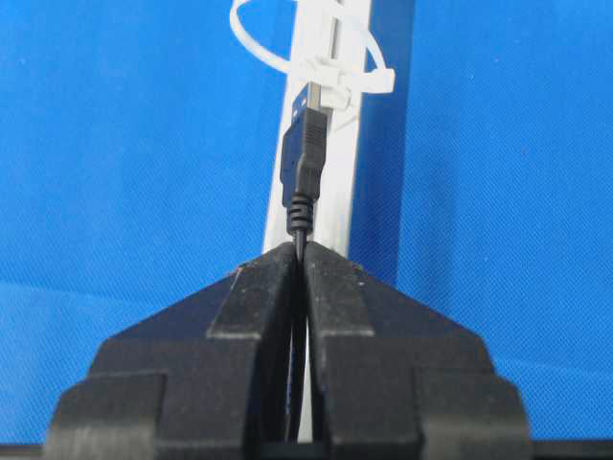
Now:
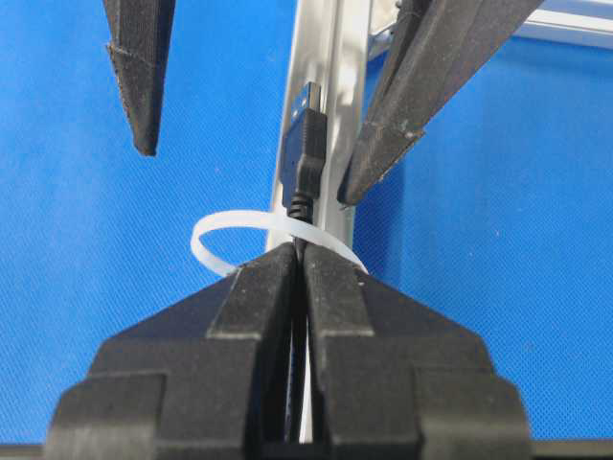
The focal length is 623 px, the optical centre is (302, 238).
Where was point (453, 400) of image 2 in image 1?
on the gripper
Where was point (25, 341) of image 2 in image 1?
[80, 135]
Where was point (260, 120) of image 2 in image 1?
out of view
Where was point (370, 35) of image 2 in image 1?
out of view
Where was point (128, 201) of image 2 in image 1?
[167, 26]
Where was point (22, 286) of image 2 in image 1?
[76, 92]
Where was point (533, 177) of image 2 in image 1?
[528, 16]
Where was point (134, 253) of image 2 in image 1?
[173, 68]
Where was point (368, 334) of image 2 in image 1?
on the gripper
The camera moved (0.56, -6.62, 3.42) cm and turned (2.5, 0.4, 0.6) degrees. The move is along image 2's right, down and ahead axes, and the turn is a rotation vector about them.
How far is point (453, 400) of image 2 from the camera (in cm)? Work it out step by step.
Same point in image 1: it moves with the camera, so can't triangulate
Depth ≈ 7.3 cm
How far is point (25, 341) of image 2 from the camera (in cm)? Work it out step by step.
Same point in image 1: (80, 135)
Lens distortion: small
Without the rotation = (80, 135) rotated by (-2.5, -0.4, -0.6) degrees = (76, 165)
Shift in y = 165 − 341 = -176 px
Pixels from centre = 165 − 238 = -73 px
Depth = (focal length × move down − pixels from centre × move ahead) ÷ shift = (623 × (-6.62) − (-73) × 3.42) ÷ (-176) = (-4124.26 − (-249.66)) ÷ (-176) = -3874.6 ÷ (-176) = 22.0 cm
